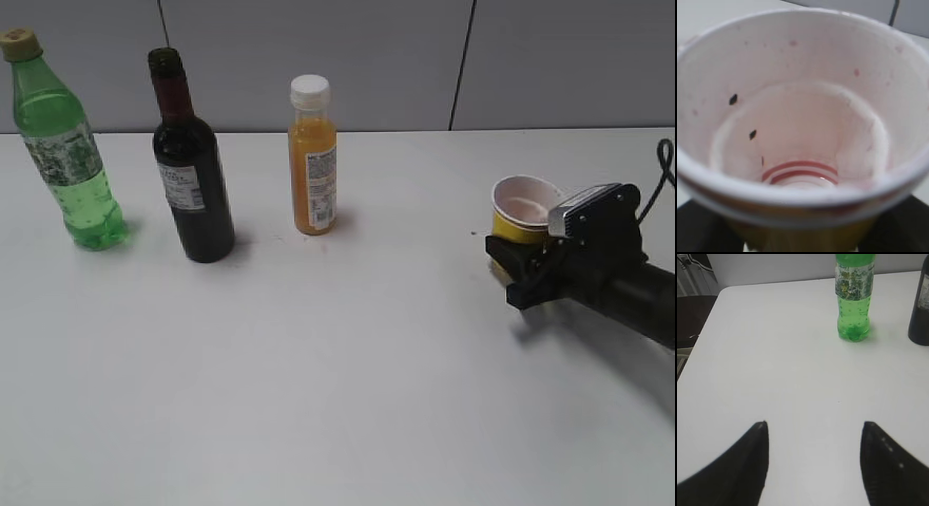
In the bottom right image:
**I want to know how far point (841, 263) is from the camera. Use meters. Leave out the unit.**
0.352

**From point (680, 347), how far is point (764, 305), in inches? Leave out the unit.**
12.6

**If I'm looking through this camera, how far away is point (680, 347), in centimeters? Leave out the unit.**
72.4

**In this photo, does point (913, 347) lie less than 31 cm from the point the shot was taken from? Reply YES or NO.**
NO

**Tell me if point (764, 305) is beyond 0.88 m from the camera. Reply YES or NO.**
NO

